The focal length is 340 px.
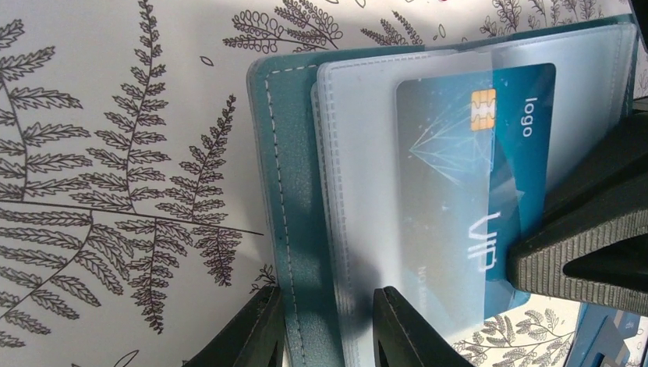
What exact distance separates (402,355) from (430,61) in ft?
0.225

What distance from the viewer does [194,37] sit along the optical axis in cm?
7.9

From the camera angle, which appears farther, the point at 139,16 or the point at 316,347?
the point at 316,347

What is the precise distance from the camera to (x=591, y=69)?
0.112 m

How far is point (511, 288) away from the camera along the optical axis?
0.120m

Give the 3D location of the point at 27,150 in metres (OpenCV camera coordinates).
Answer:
(-0.060, -0.007, 0.068)

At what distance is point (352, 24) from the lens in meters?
0.099

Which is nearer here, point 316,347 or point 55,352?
point 55,352

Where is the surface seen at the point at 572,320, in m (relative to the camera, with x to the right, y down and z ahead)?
(0.138, 0.076, 0.186)

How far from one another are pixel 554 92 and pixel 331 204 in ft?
0.257

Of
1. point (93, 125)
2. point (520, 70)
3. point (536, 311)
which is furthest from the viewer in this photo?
point (536, 311)

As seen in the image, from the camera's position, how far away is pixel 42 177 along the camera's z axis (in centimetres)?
6.9

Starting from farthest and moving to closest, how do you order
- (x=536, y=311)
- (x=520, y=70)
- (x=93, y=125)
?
(x=536, y=311), (x=520, y=70), (x=93, y=125)

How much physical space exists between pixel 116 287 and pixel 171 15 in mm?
64

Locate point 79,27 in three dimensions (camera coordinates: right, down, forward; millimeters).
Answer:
(-51, -32, 69)

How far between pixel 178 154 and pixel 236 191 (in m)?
0.017

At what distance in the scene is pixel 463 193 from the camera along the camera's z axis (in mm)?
100

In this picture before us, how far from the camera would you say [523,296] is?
4.89 inches

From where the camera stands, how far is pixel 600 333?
203 mm

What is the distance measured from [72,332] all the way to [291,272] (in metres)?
0.052

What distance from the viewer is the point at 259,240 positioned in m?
0.094

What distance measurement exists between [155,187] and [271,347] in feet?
0.157

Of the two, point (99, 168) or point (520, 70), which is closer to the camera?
point (99, 168)
